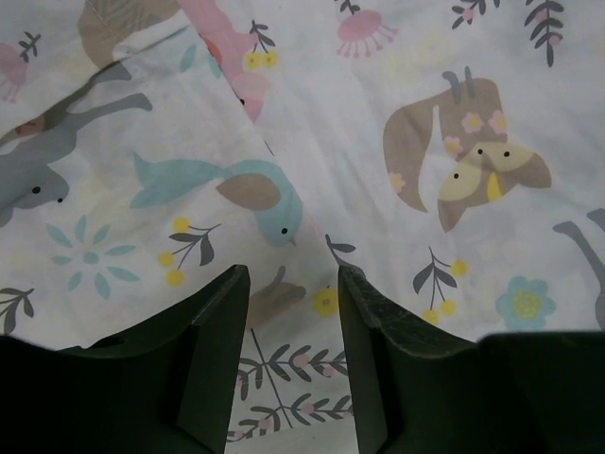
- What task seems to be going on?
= The gripper seems to be handling or folding a piece of fabric.
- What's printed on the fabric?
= Pastel animals, flowers and leafy sprigs
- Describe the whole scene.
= A dark two-fingered gripper reaches in from the bottom of a dimly lit view. Pale fabric fills the rest, with one layer lying over another at the upper left.
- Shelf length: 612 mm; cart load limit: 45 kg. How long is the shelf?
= The shelf is 612 mm long.
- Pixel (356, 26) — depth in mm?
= 145
